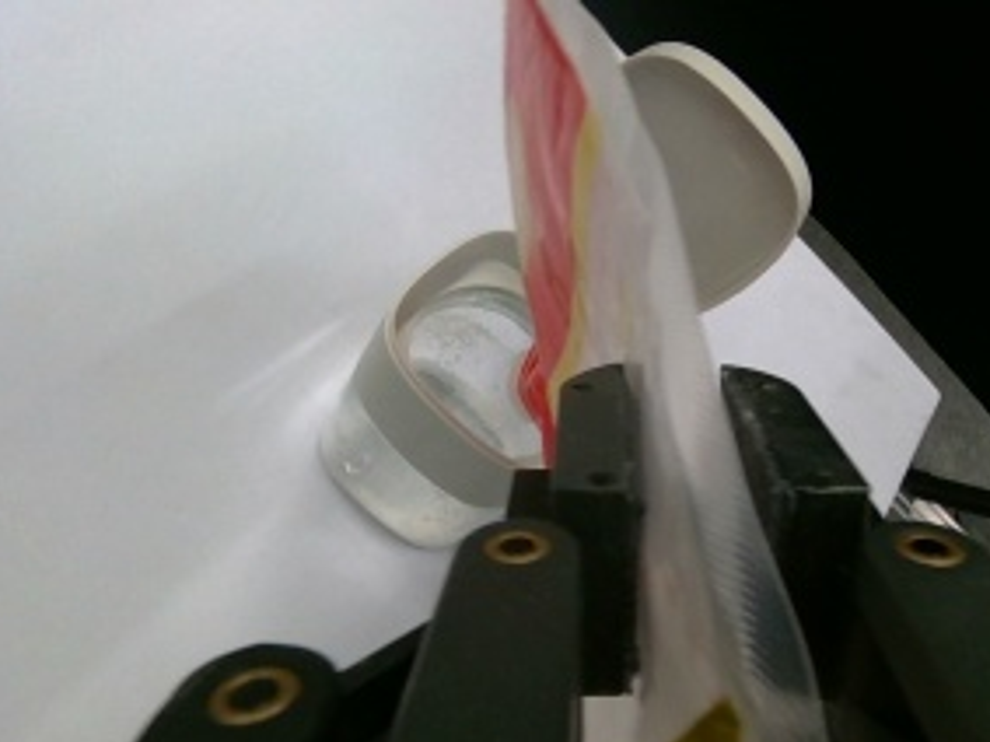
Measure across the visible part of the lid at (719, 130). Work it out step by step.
True size: about 6.6 cm
Opposite edges: (692, 47), (765, 270)
Apparent size = sqrt((765 - 692)^2 + (270 - 47)^2) = 235 px
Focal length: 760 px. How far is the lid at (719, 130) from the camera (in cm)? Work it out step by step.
Distance from the camera = focal length * true size / apparent size = 760 * 6.6 / 235 = 21.3 cm
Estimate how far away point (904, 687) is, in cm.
6.4
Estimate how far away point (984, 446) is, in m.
1.528
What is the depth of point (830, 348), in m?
0.464
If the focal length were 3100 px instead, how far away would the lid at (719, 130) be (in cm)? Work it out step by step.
Distance from the camera = focal length * true size / apparent size = 3100 * 6.6 / 235 = 87.1 cm
